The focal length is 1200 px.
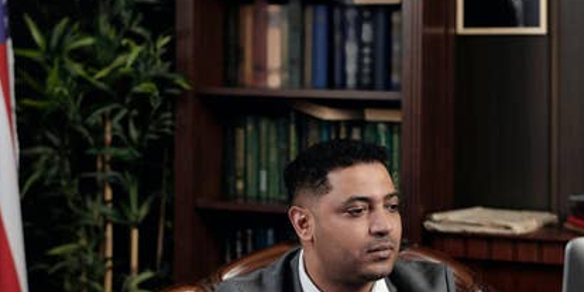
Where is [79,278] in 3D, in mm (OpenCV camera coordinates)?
(-661, 413, 3723)

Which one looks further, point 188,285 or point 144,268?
point 144,268

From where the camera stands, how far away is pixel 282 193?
3644 mm

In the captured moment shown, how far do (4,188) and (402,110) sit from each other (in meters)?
1.16

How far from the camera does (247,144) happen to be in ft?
12.2

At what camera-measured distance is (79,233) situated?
12.2 feet

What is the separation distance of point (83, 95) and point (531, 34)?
1.38 m

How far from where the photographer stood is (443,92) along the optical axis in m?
3.64

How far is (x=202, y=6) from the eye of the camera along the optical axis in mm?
3621

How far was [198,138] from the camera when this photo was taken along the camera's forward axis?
363 centimetres

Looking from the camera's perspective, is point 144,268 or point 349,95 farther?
point 144,268

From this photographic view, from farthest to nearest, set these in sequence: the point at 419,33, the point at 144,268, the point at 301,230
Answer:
1. the point at 144,268
2. the point at 419,33
3. the point at 301,230

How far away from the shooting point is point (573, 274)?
3.85ft

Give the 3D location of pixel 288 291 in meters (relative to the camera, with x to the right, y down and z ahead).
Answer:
(-0.01, 0.26, 2.17)

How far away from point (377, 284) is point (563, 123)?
1.69m

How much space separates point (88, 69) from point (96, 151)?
0.85ft

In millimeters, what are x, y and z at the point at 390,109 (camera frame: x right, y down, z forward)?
(291, -109, 3577)

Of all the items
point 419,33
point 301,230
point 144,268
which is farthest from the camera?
point 144,268

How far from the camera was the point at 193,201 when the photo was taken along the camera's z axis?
143 inches

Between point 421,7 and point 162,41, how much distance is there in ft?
2.54

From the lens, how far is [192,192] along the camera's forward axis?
142 inches

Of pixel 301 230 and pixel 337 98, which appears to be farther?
pixel 337 98

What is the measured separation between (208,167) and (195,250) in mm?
258
